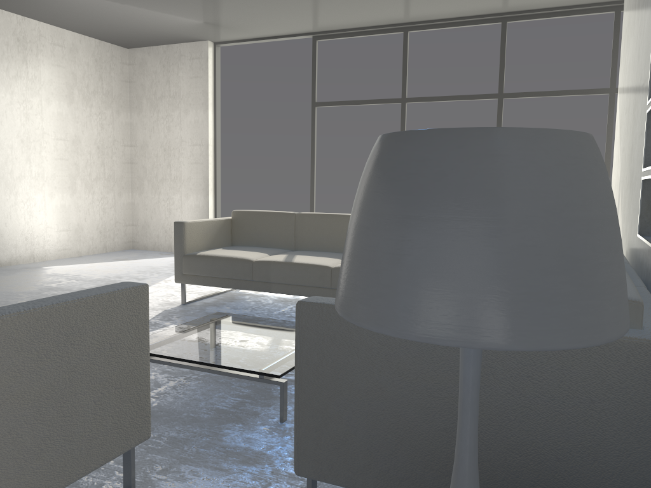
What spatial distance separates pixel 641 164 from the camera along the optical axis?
7.45 ft

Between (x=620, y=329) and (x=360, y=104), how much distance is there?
18.5 feet

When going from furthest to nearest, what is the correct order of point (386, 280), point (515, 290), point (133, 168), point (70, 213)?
point (133, 168)
point (70, 213)
point (386, 280)
point (515, 290)

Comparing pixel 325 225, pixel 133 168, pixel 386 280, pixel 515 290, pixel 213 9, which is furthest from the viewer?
pixel 133 168

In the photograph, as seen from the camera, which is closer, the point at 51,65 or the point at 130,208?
the point at 51,65

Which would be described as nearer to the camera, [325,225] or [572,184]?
[572,184]

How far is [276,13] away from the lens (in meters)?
5.44

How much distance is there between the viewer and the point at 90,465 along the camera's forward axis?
4.49 feet

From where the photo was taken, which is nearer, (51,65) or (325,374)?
(325,374)

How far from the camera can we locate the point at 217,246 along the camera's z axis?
14.2ft

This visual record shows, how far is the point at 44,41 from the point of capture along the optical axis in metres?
5.91

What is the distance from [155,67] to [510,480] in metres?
6.71

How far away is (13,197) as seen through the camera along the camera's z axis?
5678mm

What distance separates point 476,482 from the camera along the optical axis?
0.72 meters

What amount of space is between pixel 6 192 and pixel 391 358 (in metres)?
5.53

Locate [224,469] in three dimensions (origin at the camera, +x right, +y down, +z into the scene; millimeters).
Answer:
(-306, 686, 1711)

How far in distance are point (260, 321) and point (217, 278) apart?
3.83 feet

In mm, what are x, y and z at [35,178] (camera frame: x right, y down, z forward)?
(-3036, -688, 5897)

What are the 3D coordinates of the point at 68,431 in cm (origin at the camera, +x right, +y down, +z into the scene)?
(-59, 43, 130)

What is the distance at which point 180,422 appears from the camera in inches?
80.4

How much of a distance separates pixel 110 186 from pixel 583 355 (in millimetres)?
6608

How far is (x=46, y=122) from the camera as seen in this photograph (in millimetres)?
5983

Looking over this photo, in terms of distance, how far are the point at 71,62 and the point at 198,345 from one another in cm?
510
